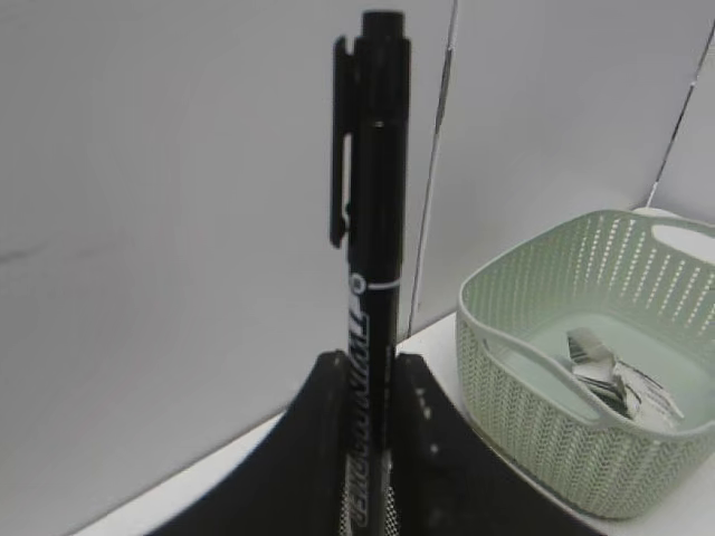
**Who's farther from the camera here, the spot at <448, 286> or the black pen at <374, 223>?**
The spot at <448, 286>

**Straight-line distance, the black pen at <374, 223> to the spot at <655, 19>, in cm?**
53.0 cm

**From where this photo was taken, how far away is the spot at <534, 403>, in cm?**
30.1 cm

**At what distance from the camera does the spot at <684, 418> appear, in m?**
0.376 m

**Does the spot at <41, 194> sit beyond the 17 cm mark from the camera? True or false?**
True

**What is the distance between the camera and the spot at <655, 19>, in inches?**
19.7 in

